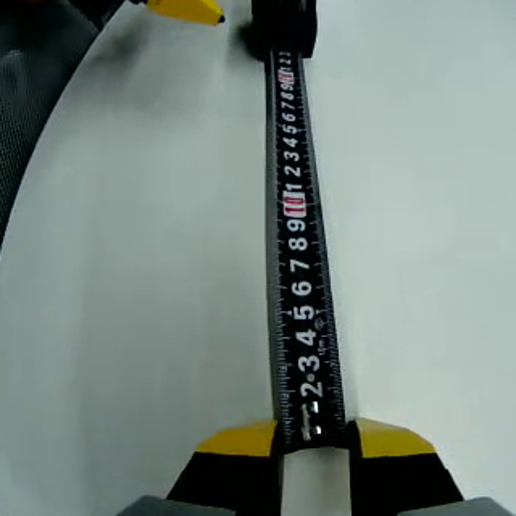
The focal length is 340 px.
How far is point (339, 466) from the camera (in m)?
0.119
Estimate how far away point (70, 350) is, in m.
0.138
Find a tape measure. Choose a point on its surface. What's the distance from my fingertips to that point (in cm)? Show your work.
Where the fingertips would meet: pixel (317, 417), depth ≈ 12.5 cm
Tape measure: pixel (302, 326), depth ≈ 12.8 cm
Forward = object depth − fingertip depth = 12.8 − 12.5 = 0.3 cm
Right of the fingertips ≈ -0.6 cm
Down from the fingertips ≈ -3.7 cm
Straight-line distance = √(forward² + right² + down²) = √(0.3² + (-0.6)² + (-3.7)²) = 3.8 cm
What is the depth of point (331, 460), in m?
0.120
